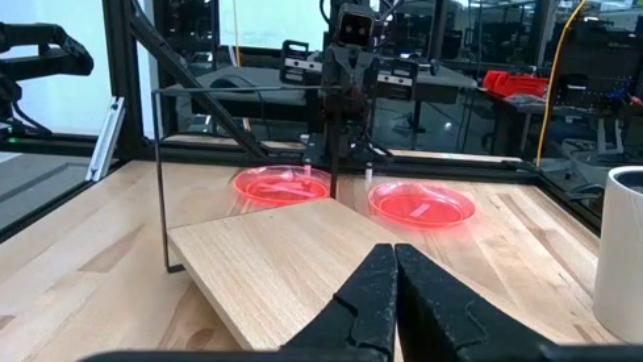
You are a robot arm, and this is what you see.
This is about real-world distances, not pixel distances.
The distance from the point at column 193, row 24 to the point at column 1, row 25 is 288 centimeters.
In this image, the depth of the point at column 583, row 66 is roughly 210 centimeters.
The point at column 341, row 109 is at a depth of 71 centimeters.
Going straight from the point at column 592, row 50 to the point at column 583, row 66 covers 9 centimeters.
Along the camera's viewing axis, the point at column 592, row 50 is 208 centimeters out.
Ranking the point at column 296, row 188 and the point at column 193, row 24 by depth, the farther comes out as the point at column 193, row 24.
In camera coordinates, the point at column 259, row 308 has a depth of 33 centimeters.
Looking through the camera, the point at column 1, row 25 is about 74 centimeters away.
